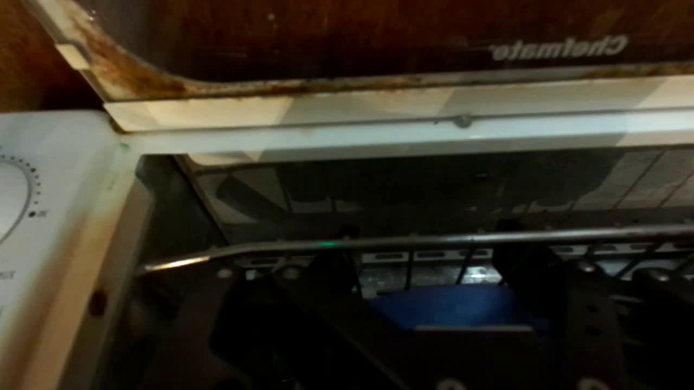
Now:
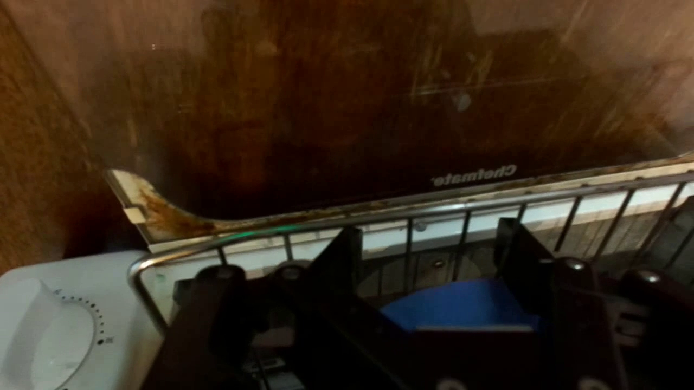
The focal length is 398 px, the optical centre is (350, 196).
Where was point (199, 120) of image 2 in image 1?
out of view
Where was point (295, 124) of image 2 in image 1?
out of view
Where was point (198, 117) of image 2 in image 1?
out of view
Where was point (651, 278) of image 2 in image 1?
on the gripper
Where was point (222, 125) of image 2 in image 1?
out of view
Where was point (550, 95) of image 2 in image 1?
out of view
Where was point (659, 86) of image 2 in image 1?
out of view
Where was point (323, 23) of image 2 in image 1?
out of view
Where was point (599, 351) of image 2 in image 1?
on the gripper
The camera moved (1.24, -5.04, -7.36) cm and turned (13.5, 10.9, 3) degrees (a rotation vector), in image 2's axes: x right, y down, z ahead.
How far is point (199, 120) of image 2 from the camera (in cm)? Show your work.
In image 1: out of view, so can't triangulate
Estimated depth ≈ 16.0 cm
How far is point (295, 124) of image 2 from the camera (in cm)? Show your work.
In image 1: out of view, so can't triangulate
Estimated depth ≈ 16.9 cm
